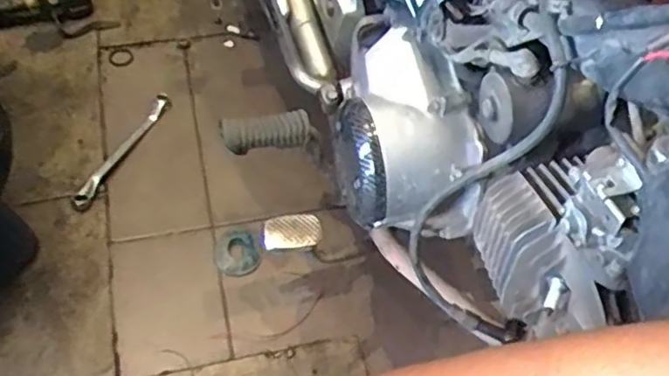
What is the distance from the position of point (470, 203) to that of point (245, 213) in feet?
1.545

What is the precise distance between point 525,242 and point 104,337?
1.941 feet

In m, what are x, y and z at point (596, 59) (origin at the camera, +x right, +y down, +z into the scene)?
(0.183, -0.089, 0.463)

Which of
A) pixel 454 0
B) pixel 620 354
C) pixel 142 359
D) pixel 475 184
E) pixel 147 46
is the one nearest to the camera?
pixel 620 354

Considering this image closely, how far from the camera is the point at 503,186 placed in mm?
578

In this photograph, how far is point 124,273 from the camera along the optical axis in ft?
3.077

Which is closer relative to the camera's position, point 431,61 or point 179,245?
point 431,61

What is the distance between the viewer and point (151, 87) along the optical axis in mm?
1199

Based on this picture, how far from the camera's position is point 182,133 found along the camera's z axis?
1090mm

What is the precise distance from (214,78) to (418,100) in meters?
0.632

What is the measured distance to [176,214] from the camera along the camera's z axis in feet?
3.263

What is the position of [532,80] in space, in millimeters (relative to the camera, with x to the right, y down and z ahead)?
(156, -85, 521)

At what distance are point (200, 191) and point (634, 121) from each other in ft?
2.243

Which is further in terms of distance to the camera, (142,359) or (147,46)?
(147,46)

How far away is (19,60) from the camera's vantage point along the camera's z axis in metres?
1.254

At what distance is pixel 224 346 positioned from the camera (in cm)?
87.4

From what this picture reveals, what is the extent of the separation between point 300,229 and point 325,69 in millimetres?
258

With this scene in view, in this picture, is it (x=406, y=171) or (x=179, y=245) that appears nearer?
(x=406, y=171)

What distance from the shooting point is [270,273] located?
92.9 centimetres

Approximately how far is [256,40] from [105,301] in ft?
1.786

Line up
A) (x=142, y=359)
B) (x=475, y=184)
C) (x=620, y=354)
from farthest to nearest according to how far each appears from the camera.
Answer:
(x=142, y=359)
(x=475, y=184)
(x=620, y=354)

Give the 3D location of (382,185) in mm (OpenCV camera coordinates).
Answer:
(42, -2, 584)

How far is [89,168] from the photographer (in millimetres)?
1045
